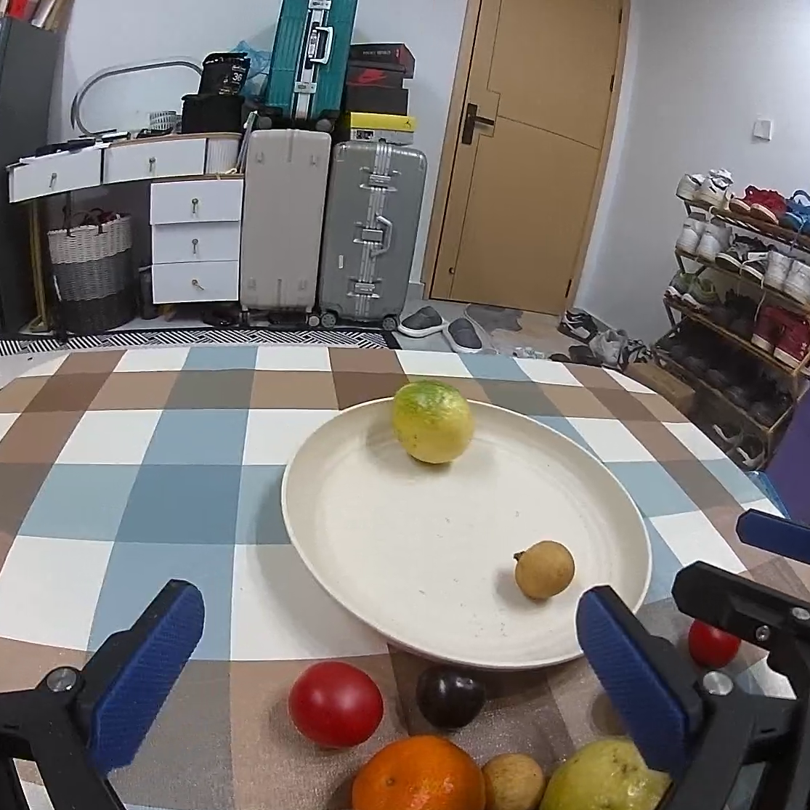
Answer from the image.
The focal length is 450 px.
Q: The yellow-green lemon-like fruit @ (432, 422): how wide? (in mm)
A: 48 millimetres
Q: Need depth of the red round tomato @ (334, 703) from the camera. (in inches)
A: 5.0 inches
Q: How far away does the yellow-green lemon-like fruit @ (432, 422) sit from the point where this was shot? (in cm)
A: 24.8 centimetres
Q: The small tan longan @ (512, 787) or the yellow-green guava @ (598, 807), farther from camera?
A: The small tan longan
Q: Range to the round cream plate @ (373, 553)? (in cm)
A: 21.4 centimetres
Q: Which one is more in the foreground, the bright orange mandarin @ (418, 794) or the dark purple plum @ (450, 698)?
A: The bright orange mandarin
